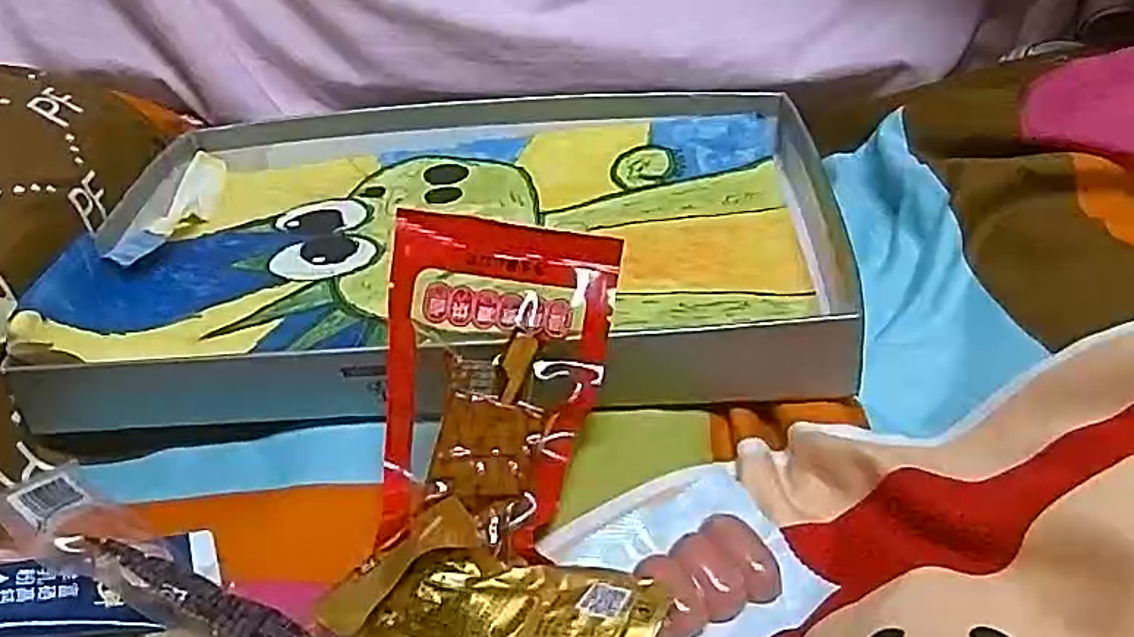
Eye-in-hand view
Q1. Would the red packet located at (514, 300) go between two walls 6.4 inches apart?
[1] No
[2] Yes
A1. [2]

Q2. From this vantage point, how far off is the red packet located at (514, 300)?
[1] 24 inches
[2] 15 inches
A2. [2]

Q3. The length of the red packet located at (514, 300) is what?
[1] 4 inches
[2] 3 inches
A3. [1]

